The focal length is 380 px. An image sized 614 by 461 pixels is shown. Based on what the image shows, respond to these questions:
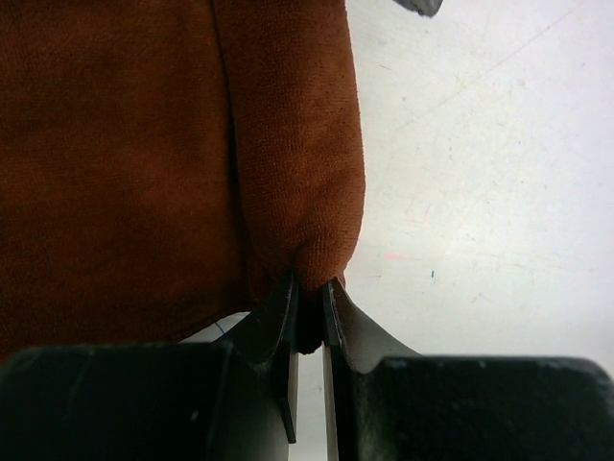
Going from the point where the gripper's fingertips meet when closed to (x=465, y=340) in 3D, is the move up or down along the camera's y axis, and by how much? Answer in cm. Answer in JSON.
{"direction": "down", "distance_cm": 5.2}

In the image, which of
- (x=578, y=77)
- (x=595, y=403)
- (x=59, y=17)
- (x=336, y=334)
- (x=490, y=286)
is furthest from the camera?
(x=578, y=77)

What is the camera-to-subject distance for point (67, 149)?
0.132 m

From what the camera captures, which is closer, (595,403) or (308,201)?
(595,403)

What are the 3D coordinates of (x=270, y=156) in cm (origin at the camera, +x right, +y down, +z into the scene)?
(-1.7, -3.1, 14.5)

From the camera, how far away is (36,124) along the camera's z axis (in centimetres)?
12.7

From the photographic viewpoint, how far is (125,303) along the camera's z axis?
146 millimetres

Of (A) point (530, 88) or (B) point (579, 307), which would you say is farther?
(B) point (579, 307)

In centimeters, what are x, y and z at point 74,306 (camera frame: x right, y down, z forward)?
(-8.9, 2.6, 13.8)

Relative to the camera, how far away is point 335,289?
124 mm

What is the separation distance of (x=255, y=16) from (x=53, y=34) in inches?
2.72

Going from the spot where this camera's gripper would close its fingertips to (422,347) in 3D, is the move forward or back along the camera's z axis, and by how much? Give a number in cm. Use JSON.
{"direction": "forward", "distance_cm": 8.5}

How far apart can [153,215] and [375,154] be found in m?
0.119

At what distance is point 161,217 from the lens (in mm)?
148

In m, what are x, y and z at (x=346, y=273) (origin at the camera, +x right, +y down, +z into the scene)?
(0.017, 0.020, 0.204)

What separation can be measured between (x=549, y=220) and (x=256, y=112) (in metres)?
0.246

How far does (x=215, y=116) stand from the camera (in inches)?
6.05

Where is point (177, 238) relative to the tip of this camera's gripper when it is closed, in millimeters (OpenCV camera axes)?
(-54, -17, 2)

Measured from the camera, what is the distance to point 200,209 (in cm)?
15.5

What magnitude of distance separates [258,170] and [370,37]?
0.107 meters

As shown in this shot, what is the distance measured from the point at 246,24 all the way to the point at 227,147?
4.7 centimetres

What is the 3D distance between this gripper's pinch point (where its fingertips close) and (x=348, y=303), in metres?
0.041

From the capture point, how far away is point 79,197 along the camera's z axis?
0.444ft

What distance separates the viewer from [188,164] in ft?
0.496

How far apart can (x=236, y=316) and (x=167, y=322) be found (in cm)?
3.2

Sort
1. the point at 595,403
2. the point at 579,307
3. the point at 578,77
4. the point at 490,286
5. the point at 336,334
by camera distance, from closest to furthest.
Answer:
the point at 595,403 < the point at 336,334 < the point at 490,286 < the point at 578,77 < the point at 579,307

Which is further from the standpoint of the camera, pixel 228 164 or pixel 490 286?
pixel 490 286
